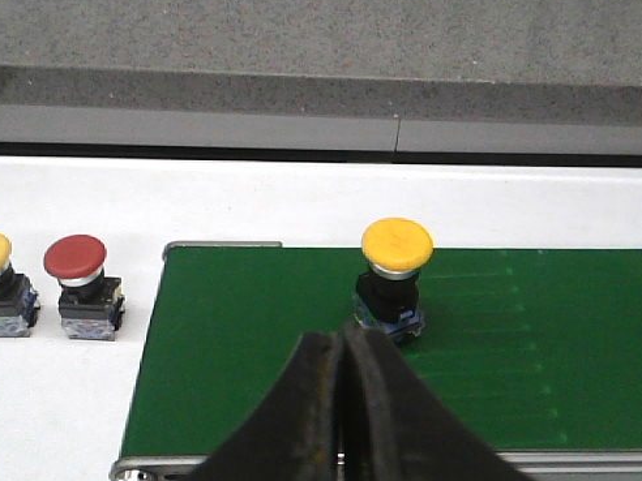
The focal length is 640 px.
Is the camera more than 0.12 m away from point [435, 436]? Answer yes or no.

no

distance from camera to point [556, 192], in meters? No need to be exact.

0.59 m

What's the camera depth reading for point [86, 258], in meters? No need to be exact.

0.42 m

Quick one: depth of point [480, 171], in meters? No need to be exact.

0.61 m

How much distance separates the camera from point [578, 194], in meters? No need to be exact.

0.59 m

